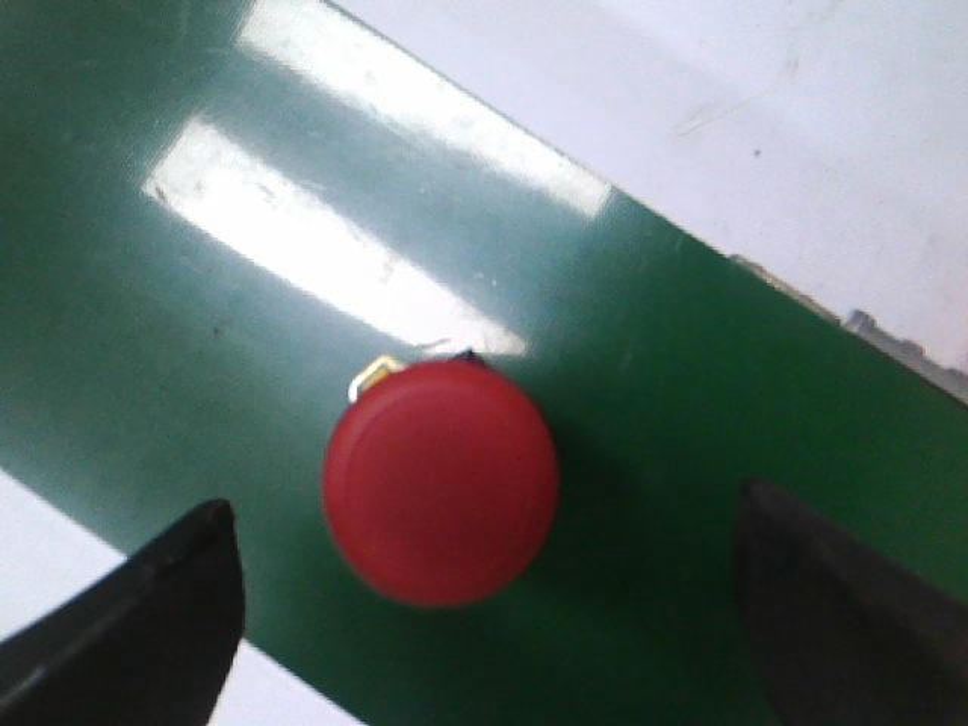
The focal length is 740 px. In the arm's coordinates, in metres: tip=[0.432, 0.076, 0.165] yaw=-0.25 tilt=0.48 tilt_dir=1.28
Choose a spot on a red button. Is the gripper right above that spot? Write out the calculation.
Red button: at (442, 469)
Where the gripper would land: (498, 550)
Offset right in the picture ≈ -0.009 m
Offset up in the picture ≈ 0.013 m
Picture right, in the arm's axes = (cos(yaw), sin(yaw)) = (cos(-0.25), sin(-0.25)) = (0.969, -0.247)
Picture up, in the arm's axes = (-sin(yaw), cos(yaw)) = (0.247, 0.969)
Move = offset right × picture right + offset up × picture up = -0.009 × (0.969, -0.247) + 0.013 × (0.247, 0.969) = (-0.006, 0.015) m
New position = tip + move = (0.432, 0.076) + (-0.006, 0.015) = (0.426, 0.091) m
Length of the move = √((-0.006)² + 0.015²) = 0.016 m
Lined up (within 0.02 m)? 0.016 < 0.02, so yes
